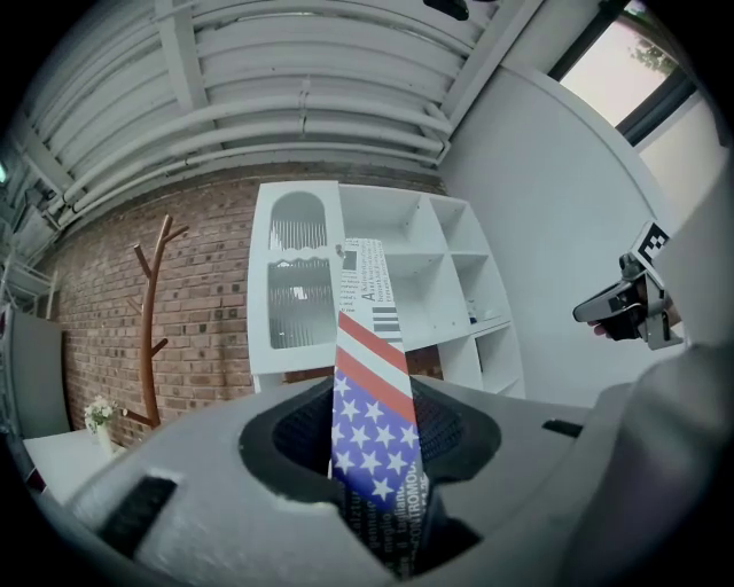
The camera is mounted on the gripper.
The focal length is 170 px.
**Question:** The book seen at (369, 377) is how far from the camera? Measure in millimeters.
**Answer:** 89 mm

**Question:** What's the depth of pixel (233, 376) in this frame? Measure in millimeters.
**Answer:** 585 mm

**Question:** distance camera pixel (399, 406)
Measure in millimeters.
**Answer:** 78 mm

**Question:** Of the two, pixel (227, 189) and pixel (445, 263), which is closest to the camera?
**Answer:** Pixel (445, 263)

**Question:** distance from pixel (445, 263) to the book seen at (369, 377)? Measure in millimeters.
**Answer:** 650 mm

